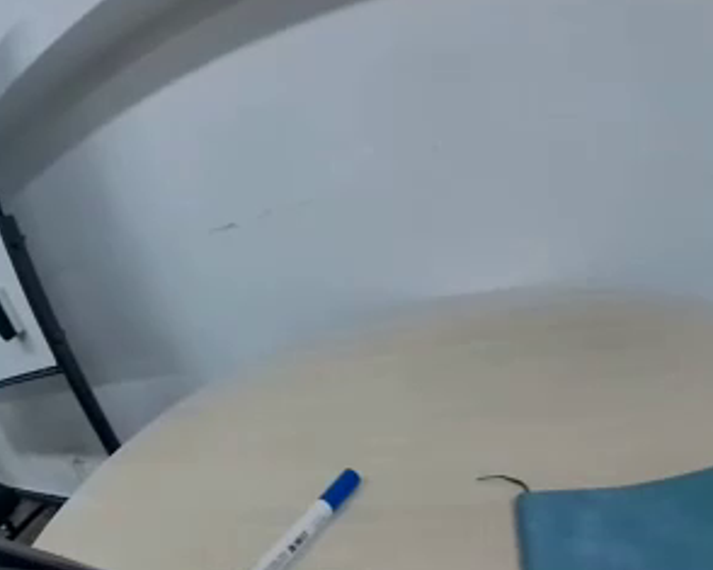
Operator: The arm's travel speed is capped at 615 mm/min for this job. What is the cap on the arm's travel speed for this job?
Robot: 615 mm/min
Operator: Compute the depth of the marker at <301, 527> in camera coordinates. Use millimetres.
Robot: 217mm
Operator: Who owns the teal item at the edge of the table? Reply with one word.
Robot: Unknown
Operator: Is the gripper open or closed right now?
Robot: Can't tell from this view
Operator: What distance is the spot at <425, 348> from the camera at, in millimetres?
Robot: 530mm
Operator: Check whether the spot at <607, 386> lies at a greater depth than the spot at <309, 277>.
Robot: No
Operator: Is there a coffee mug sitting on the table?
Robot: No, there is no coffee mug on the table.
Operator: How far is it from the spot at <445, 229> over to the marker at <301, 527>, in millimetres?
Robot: 627mm
